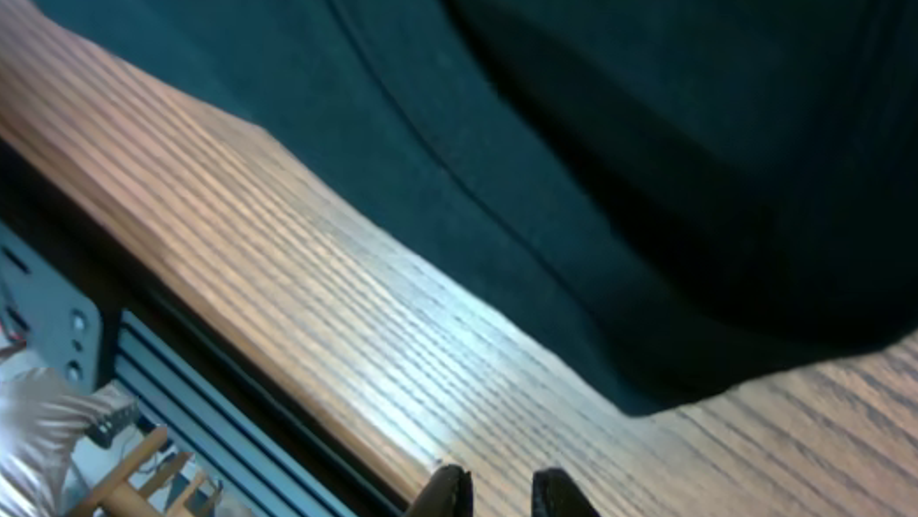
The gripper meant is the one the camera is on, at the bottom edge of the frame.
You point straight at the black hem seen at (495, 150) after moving 0.1 cm to the left and 4.4 cm up.
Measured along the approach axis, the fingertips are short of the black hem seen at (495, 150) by 6.8 cm.
